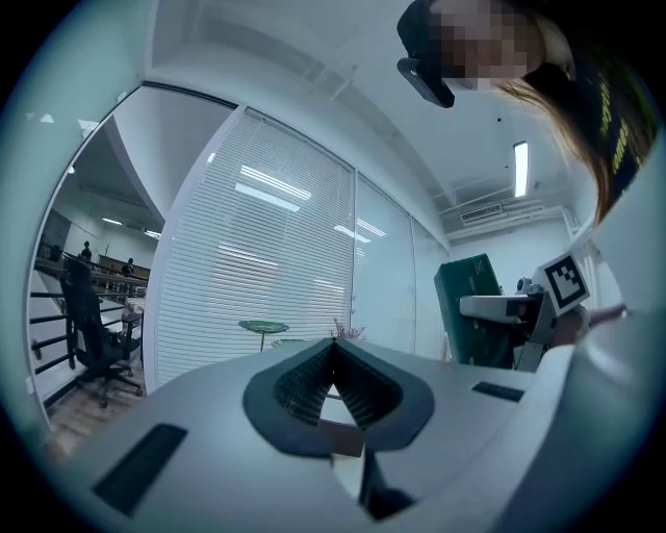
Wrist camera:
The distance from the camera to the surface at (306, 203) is 99.4 centimeters.
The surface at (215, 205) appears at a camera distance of 64.9 centimeters.
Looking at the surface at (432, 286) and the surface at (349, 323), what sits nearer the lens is the surface at (349, 323).
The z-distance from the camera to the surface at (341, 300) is 104.8 centimeters.
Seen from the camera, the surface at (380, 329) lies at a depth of 123.4 centimeters.
